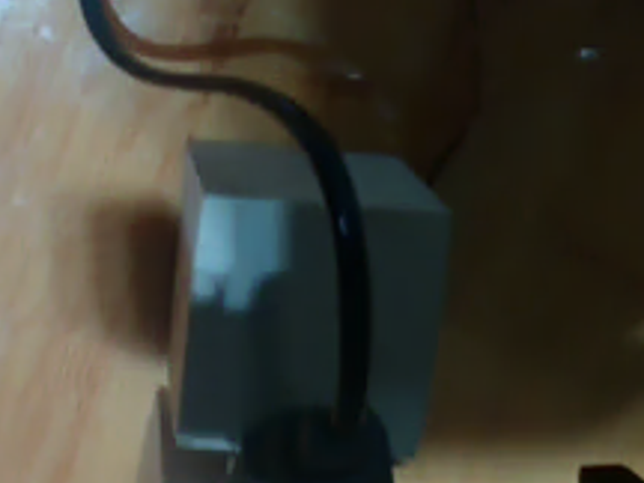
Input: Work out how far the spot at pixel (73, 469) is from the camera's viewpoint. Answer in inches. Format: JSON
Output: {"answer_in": 12.3}
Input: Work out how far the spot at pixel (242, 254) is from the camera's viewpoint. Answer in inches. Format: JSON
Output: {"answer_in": 9.9}
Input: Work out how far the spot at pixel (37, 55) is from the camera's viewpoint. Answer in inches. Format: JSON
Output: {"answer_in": 11.2}
